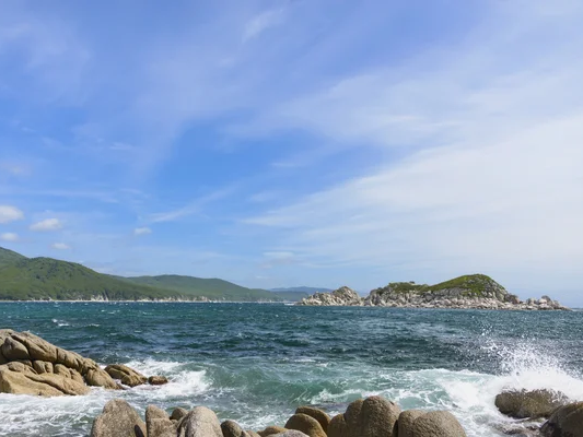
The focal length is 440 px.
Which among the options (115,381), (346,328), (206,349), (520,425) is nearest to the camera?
(520,425)

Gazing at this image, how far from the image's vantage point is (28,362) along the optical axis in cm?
2354

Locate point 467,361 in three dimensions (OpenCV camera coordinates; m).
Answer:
(13.13, 10.69, 33.14)

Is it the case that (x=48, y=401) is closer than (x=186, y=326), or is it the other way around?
(x=48, y=401)

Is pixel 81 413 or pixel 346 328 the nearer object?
pixel 81 413

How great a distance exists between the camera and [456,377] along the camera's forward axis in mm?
25801

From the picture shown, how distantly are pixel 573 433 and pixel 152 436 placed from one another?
11.9 m

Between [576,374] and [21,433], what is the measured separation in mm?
30269

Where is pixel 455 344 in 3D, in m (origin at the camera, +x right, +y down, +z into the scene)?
(16.05, 12.41, 43.45)

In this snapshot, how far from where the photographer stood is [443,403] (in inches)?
802

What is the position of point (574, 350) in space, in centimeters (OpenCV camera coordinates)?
(2620, 1223, 4137)

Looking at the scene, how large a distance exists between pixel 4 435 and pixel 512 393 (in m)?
19.6

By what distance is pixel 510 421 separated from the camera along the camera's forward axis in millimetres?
17424

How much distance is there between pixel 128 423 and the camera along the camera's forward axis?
1212cm

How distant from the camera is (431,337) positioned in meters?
50.7

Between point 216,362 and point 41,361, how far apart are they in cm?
1104

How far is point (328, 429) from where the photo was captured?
42.8 ft

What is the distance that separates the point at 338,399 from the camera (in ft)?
69.4

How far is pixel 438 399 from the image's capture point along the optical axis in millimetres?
21035

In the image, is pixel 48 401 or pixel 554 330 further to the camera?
pixel 554 330

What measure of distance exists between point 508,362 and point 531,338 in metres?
23.4

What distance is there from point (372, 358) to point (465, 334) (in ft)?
86.9

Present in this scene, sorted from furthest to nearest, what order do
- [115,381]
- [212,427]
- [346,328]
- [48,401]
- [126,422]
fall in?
[346,328] → [115,381] → [48,401] → [126,422] → [212,427]
